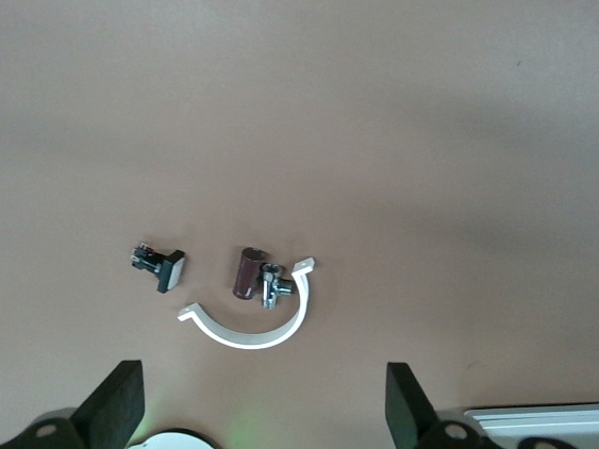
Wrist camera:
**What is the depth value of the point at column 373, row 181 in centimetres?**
47.3 centimeters

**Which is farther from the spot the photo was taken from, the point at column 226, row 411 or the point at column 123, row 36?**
the point at column 226, row 411

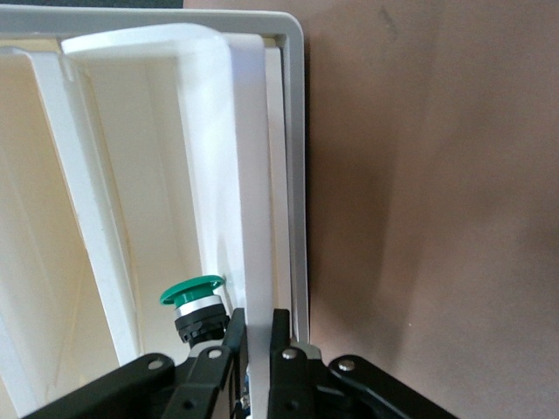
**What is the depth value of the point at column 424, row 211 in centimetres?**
16.3 centimeters

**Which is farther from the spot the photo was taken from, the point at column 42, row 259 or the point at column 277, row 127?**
the point at column 42, row 259

